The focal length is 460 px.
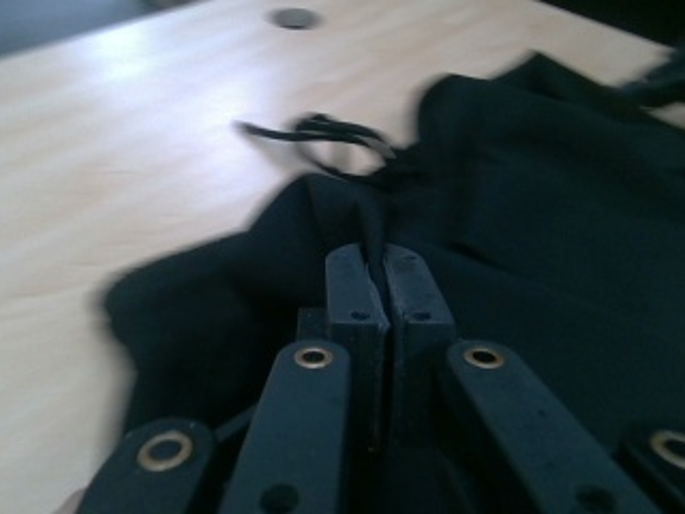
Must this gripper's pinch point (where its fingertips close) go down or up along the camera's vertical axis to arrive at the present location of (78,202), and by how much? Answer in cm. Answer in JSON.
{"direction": "up", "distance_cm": 3.8}

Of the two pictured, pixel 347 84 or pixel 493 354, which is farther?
pixel 347 84

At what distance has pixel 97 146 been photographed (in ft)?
0.98

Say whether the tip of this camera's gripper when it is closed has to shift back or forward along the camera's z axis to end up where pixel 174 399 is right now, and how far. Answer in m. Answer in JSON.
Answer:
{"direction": "forward", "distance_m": 0.051}

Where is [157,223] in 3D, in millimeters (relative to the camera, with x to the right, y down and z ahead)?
(-106, -19, 261)

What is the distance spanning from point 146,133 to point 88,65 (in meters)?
0.11

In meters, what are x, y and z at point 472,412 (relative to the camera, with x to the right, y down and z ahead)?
(0.017, 0.020, 0.062)

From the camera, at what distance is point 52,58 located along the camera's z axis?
358 millimetres

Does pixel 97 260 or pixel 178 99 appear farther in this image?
pixel 178 99

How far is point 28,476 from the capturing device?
17.0cm

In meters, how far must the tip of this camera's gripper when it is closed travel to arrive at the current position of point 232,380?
0.08

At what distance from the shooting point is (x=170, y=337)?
0.559ft

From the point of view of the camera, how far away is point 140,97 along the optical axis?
0.34 meters

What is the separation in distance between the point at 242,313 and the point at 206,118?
20.8 centimetres

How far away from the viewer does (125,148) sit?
11.78 inches

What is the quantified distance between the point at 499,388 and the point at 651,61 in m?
0.56

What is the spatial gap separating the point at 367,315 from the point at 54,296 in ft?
0.67

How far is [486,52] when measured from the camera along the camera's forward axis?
457mm

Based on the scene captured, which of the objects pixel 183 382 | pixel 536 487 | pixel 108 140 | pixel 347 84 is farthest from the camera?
pixel 347 84

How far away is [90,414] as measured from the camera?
0.19 metres

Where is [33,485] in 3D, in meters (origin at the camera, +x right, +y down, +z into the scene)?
(-0.117, 0.086, 0.168)

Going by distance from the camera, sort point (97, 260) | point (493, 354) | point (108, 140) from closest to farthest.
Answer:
point (493, 354) < point (97, 260) < point (108, 140)

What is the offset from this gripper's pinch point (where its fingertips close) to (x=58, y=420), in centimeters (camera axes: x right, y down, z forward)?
(-12.2, 6.1, 7.2)

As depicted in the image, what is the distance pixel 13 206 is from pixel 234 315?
17.7 centimetres

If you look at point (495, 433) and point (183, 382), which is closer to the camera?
point (495, 433)

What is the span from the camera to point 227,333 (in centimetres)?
17.2

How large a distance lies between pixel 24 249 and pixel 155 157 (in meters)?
0.10
